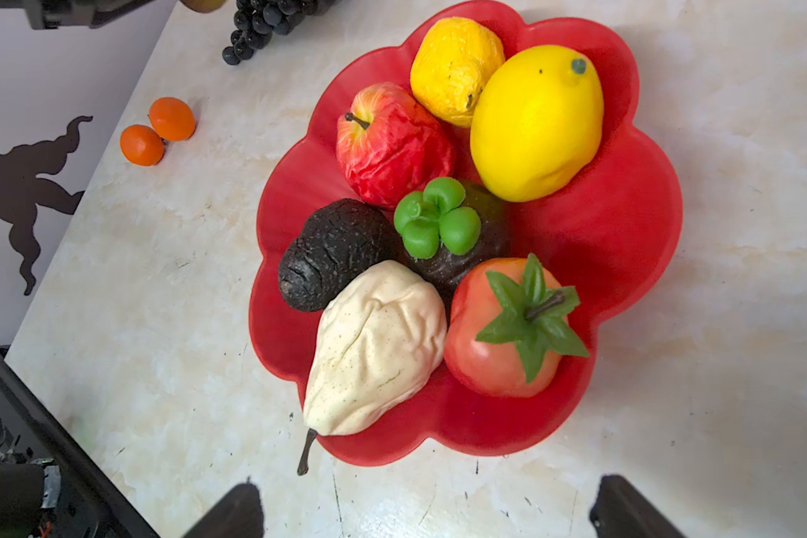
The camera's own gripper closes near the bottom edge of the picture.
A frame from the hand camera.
Give the depth of the avocado at pixel [346, 240] relative to the camera. Answer: 9.4 in
Could you tell me the side and height adjustment to line the gripper up with the fruit bowl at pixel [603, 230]? Answer: right by 3.4 in, up by 0.3 in
Is the gripper pointing at the green calyx at pixel [533, 325] tightly enough, meaning within 1 in? Return a boolean. Answer: false
